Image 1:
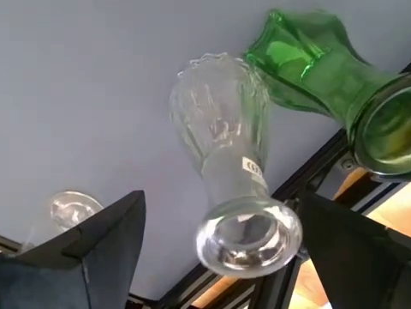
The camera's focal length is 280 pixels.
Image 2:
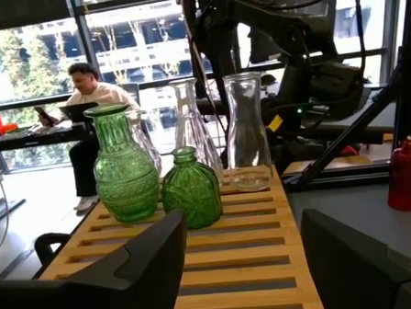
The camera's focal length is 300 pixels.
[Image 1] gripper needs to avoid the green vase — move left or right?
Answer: Left
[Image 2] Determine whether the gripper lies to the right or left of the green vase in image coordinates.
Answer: Right
